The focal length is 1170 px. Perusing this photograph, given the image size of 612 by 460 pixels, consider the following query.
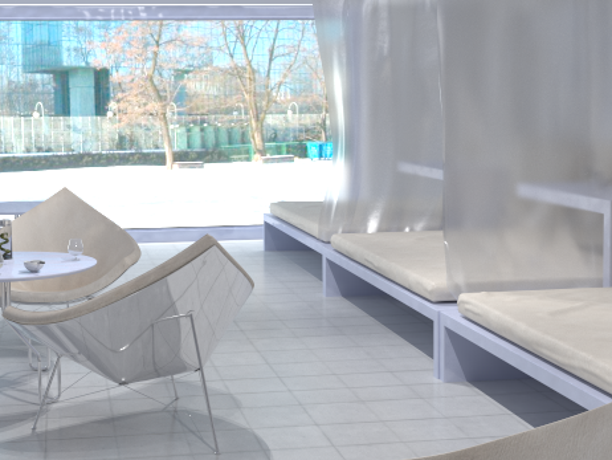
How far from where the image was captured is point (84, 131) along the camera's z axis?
1136 centimetres

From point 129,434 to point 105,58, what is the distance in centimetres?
754

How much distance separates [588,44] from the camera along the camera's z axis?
16.8 ft

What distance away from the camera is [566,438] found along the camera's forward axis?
86.9 inches

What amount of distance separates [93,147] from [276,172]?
6.04ft

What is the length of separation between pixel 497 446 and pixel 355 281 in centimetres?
492

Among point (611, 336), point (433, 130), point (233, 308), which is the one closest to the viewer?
point (611, 336)

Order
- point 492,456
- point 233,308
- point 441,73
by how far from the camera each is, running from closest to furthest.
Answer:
point 492,456 → point 233,308 → point 441,73

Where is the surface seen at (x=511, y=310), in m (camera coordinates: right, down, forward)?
(0.78, 0.31, 4.54)

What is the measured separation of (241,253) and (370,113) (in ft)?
7.76

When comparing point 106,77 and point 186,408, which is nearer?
point 186,408

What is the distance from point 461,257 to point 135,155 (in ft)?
22.6

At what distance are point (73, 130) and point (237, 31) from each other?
6.21ft

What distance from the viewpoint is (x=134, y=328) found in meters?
4.04

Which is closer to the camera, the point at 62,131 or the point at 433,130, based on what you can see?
the point at 433,130

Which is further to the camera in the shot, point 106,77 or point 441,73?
point 106,77

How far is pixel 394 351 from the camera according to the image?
568cm

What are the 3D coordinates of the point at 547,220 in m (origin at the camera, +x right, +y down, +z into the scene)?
(1.04, -0.04, 5.14)

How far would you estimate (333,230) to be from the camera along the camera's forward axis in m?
7.26

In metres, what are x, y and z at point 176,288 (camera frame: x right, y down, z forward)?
(-0.44, 0.20, 4.01)

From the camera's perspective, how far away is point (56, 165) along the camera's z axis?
11333 mm

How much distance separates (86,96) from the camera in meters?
11.3

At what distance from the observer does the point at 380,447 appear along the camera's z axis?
415 centimetres
